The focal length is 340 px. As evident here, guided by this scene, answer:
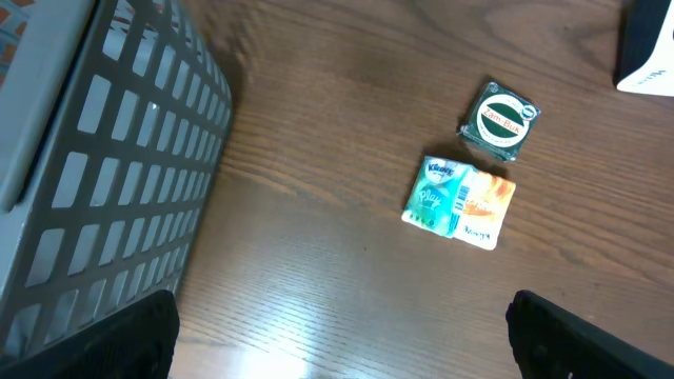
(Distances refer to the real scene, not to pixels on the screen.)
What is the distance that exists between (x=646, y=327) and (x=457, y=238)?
0.237m

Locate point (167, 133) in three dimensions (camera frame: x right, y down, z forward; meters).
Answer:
(-0.121, -0.040, 0.239)

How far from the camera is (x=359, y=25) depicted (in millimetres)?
390

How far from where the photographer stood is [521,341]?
8.6 cm

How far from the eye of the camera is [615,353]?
0.061 meters

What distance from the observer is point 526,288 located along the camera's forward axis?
37.5 cm

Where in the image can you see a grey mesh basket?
(95, 167)

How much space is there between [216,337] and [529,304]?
1.224ft

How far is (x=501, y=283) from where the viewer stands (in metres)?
0.375

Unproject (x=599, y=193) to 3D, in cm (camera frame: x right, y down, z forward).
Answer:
(29.0, 0.3, 37.7)

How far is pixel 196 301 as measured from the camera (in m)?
0.380

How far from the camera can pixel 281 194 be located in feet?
1.258

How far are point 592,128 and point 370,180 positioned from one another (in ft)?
0.842

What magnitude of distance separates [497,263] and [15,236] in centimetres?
39.3

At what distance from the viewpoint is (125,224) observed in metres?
0.216

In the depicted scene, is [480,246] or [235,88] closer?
[480,246]

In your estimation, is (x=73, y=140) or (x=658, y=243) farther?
(x=658, y=243)
